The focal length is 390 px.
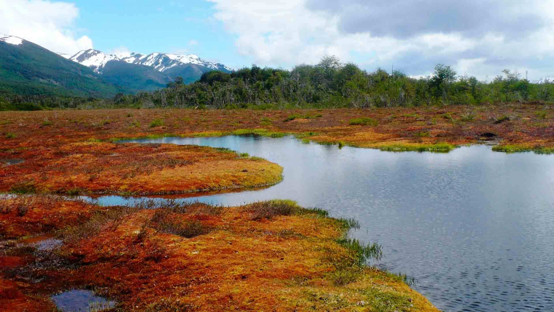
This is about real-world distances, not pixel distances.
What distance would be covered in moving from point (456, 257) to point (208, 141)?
1589 inches

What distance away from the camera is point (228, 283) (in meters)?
10.5

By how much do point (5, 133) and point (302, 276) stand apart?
57968 millimetres

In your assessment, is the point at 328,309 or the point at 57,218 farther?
the point at 57,218

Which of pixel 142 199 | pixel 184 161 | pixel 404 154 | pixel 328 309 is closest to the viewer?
pixel 328 309

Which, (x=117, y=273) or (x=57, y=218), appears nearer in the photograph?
(x=117, y=273)

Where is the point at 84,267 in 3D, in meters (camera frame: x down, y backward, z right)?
(3.37, -11.85, -5.84)

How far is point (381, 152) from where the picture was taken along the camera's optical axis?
3722 cm

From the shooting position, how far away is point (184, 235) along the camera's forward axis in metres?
14.0

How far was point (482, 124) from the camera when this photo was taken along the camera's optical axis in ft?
176

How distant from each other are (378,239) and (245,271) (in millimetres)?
5853

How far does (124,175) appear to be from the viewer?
24.7 m

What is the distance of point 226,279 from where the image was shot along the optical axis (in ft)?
35.1

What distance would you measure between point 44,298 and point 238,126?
188 feet

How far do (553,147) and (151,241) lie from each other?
38.1 m

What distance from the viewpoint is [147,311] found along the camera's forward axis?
30.4ft

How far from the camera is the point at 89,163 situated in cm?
2905

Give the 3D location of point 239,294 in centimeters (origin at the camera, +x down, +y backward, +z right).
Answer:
(345, -976, -95)

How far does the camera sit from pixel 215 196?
22125mm

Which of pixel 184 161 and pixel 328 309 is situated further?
pixel 184 161

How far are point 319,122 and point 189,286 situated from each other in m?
59.3

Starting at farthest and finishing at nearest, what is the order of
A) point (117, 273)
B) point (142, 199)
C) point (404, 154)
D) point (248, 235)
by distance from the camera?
point (404, 154) > point (142, 199) > point (248, 235) > point (117, 273)

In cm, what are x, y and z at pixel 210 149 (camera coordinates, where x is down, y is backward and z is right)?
(-69, -3959, -672)
